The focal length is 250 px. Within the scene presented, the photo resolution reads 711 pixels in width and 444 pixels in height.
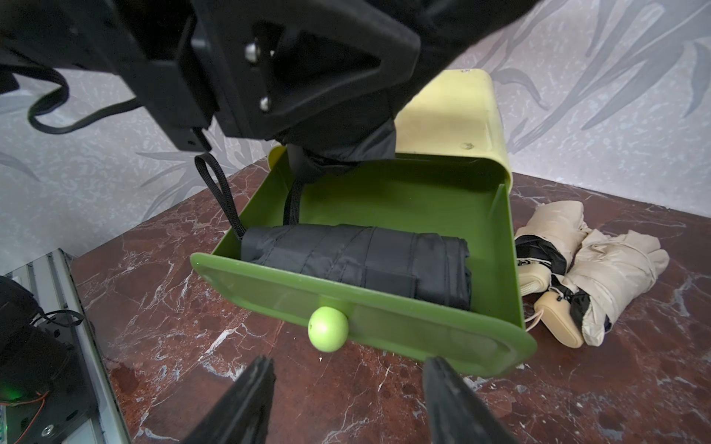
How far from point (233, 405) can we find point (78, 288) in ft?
1.86

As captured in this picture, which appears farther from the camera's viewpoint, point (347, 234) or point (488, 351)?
point (347, 234)

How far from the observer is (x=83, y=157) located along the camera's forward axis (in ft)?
1.66

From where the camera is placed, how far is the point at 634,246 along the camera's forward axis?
29.7 cm

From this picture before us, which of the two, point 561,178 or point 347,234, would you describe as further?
point 561,178

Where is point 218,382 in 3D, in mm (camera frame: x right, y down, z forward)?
(-153, 175, 296)

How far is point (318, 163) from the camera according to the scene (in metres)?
0.16

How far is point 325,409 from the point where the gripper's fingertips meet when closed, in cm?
21.6

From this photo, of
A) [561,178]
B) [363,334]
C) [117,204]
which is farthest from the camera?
[117,204]

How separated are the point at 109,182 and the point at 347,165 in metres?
0.65

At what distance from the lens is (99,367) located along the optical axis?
324 millimetres

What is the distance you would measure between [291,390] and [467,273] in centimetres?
24.0

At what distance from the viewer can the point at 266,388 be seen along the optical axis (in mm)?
85

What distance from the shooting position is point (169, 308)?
14.98 inches

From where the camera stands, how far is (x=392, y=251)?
15.2 centimetres

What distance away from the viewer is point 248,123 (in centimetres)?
10.6

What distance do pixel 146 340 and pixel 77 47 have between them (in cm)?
37.5

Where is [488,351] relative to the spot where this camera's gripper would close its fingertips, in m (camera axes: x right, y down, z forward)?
(0.063, 0.003, 0.018)

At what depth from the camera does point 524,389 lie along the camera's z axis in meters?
0.26

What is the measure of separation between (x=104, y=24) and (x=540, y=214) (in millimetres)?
474

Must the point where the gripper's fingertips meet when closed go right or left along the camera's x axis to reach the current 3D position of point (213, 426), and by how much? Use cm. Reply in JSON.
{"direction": "left", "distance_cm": 3.4}

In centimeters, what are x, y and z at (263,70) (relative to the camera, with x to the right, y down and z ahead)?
(-3.1, -5.2, 9.1)

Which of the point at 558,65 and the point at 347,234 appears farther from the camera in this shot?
the point at 558,65

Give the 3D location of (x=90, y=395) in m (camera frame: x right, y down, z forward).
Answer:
(-0.302, 0.188, 0.292)

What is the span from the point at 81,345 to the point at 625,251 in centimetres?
71.2

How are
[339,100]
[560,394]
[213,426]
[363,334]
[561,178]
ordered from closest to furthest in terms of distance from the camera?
[213,426]
[339,100]
[363,334]
[560,394]
[561,178]

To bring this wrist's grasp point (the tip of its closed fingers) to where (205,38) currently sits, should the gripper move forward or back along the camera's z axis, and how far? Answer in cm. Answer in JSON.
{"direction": "back", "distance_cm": 1.7}
